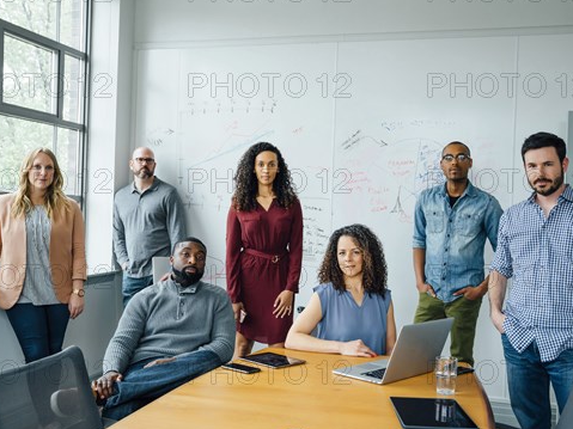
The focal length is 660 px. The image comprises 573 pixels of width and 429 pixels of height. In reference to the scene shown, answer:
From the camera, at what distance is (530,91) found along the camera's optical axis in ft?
13.4

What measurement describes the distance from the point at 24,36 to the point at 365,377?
3.15 m

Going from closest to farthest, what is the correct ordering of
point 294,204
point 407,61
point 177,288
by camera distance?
1. point 177,288
2. point 294,204
3. point 407,61

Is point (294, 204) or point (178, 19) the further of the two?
point (178, 19)

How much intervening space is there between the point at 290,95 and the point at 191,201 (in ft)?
3.42

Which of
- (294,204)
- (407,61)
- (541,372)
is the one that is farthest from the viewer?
(407,61)

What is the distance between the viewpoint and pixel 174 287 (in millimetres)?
3112

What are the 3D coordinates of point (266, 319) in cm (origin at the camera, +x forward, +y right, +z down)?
(363, -11, 57)

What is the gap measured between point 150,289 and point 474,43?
257cm

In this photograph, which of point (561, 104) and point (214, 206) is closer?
point (561, 104)

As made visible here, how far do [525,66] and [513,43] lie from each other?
0.53 feet

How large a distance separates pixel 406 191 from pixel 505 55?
3.46ft

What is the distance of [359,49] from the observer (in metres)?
4.42

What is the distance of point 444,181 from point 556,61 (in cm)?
100

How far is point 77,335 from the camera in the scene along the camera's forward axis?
437 cm

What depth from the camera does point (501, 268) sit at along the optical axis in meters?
2.77

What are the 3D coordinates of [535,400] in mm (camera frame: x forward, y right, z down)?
(2630, 995, 747)

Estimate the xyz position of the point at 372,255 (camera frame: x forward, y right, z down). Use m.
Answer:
(2.96, 0.39, 0.18)

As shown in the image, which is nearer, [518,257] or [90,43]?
[518,257]

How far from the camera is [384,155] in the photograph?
14.3ft

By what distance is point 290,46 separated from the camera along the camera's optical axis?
458 cm

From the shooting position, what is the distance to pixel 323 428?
1.80 meters

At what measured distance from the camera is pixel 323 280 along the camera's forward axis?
2979 mm
